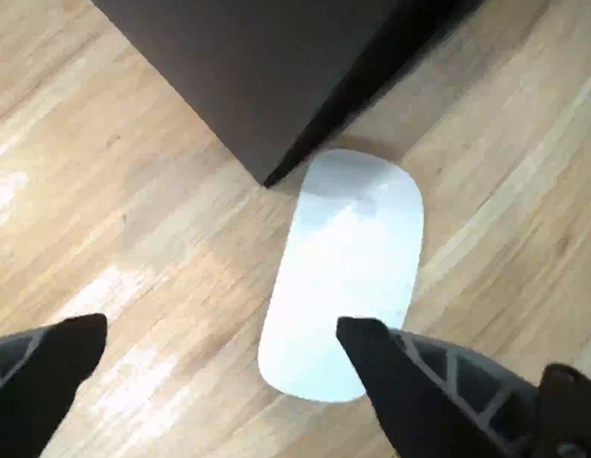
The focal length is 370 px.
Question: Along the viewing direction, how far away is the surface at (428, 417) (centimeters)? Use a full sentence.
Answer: From the viewpoint of this photo, the surface at (428, 417) is 7.5 cm away.

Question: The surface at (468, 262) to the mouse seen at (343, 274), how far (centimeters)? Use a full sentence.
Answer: Measured in 3D, the distance from the surface at (468, 262) to the mouse seen at (343, 274) is 7.1 cm.

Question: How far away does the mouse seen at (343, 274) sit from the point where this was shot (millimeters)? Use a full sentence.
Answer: The distance from the camera to the mouse seen at (343, 274) is 156 mm.

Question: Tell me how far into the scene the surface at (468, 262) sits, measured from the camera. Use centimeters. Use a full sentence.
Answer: The surface at (468, 262) sits 18.7 cm from the camera.

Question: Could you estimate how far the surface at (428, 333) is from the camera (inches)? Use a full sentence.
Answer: The camera sees the surface at (428, 333) at a depth of 7.2 in.

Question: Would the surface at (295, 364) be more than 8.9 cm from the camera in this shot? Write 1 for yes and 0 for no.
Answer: 1

